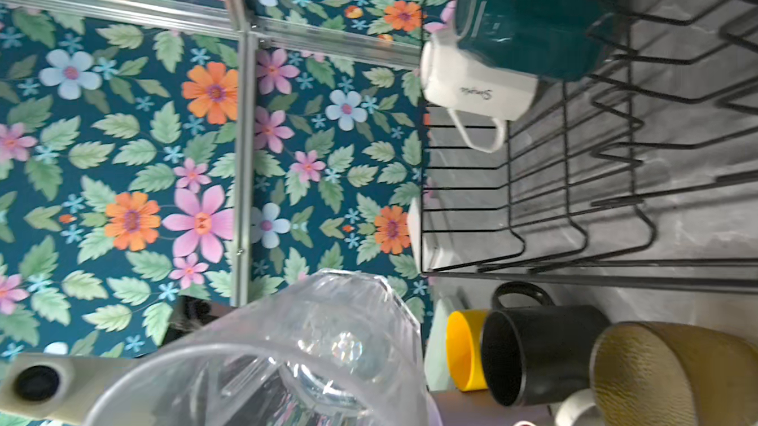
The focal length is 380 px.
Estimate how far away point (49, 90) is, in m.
0.695
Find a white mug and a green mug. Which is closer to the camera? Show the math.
White mug: pixel (464, 85), depth ≈ 37.7 cm
Green mug: pixel (528, 7), depth ≈ 28.1 cm
Depths: 28.1 < 37.7
Answer: green mug
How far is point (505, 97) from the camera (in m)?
0.392
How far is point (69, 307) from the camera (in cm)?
68.3
